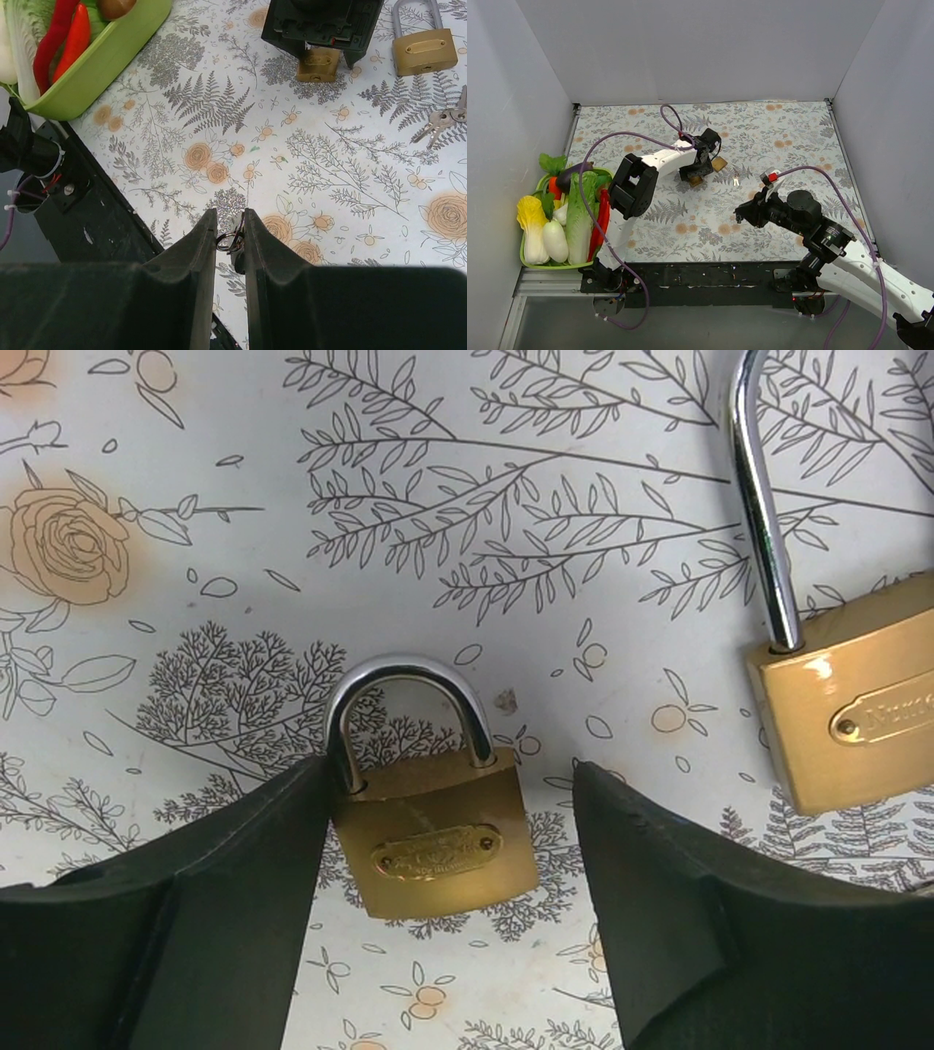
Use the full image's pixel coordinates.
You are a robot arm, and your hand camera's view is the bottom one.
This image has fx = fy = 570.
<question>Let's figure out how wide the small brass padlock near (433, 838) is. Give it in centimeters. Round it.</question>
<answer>4 cm</answer>
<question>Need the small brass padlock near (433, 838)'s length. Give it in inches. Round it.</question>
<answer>close to 3 in</answer>
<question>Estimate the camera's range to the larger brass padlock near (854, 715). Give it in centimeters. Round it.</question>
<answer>Depth: 13 cm.</answer>
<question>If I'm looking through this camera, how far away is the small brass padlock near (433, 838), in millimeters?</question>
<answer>About 141 mm.</answer>
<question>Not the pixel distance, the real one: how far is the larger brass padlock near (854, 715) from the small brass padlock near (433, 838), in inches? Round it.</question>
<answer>approx 4 in</answer>
